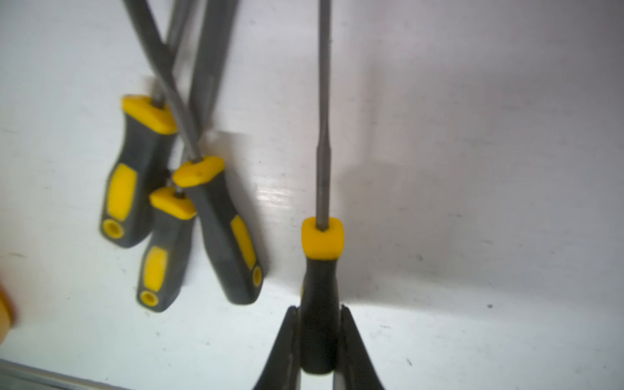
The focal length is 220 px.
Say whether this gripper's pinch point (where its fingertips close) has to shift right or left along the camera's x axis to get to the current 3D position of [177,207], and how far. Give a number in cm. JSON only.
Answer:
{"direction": "left", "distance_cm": 5.2}

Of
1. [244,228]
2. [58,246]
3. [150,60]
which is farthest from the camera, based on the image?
[58,246]

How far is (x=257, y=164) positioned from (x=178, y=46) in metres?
0.041

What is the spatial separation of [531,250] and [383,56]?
0.283 feet

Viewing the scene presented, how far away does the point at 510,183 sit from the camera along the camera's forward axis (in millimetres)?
74

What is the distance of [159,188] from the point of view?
0.085 m

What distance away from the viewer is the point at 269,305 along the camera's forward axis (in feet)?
0.369

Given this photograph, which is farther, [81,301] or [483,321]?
[81,301]

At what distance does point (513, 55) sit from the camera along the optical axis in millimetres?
60

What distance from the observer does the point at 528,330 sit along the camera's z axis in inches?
3.84

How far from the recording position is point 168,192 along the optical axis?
84 millimetres

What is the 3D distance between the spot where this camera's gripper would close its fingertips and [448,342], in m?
0.069

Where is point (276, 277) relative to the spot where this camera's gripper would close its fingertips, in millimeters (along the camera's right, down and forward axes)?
(-18, -13, 9)

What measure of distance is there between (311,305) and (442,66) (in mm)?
80

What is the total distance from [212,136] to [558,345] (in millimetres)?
171

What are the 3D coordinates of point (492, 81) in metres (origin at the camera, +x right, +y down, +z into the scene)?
(0.052, -0.030, 0.063)

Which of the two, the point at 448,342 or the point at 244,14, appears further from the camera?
the point at 448,342

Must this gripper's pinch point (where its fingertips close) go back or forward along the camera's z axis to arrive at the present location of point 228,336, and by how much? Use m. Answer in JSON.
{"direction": "forward", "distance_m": 0.031}

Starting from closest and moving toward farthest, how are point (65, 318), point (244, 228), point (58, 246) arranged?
point (244, 228) → point (58, 246) → point (65, 318)

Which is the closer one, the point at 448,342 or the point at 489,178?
the point at 489,178

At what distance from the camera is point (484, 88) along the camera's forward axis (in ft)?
0.211

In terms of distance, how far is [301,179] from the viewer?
0.082 m

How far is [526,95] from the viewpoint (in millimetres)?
64

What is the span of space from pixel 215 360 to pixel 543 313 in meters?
0.173

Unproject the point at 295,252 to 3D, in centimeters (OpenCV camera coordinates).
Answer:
(-0.7, 2.4, 9.7)

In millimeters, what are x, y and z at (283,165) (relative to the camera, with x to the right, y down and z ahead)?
(-11, -10, 81)

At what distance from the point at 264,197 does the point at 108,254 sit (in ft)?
0.305
